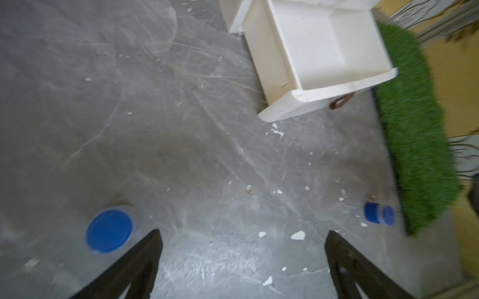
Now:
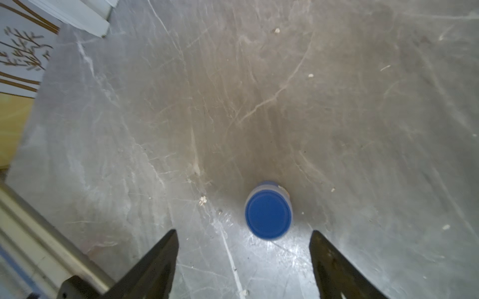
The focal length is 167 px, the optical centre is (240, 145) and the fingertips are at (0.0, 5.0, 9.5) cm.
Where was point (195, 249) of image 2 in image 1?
out of view
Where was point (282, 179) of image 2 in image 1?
[125, 198]
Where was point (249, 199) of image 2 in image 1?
[91, 222]
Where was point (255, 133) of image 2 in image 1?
[87, 169]
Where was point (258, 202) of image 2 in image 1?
[100, 222]
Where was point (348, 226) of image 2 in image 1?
[184, 208]
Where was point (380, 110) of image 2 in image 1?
[183, 129]
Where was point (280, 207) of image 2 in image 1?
[122, 221]
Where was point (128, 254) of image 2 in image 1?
out of view
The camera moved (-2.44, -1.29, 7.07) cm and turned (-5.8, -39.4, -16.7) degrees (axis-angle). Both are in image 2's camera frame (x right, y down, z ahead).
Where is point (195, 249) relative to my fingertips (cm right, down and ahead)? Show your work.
Match in image 1: out of view, so can't triangulate
Estimated depth ~ 16.1 cm
Right of the camera ~ -4.4 cm
Down from the camera ~ 9.5 cm
Offset = (right, down, depth) - fingertips = (-4.4, 9.5, 16.1) - (0.0, 5.0, 9.5) = (-4.4, 4.5, 6.6) cm
Between the fingers? no
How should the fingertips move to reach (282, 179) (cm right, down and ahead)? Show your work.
Match in image 1: (125, 198)
Lens distortion: small
Without the rotation = (125, 198) rotated by (5.8, 39.4, 16.7) degrees = (248, 159)
Disparity in x = 248 - 282 = -34 px
Pixels from centre = 248 - 240 = 8 px
Depth = (focal length * move right - pixels from centre * move ahead) / disparity = (167 * (-2.44) - 8 * 7.07) / (-34) = (-407.48 - 56.56) / (-34) = -464.04 / (-34) = 13.6 cm
Right of the camera ~ 3.4 cm
Down from the camera ~ 2.6 cm
Offset = (right, down, depth) - fingertips = (3.4, 2.6, 13.6) - (0.0, 5.0, 9.5) = (3.4, -2.4, 4.1) cm
Between the fingers? no
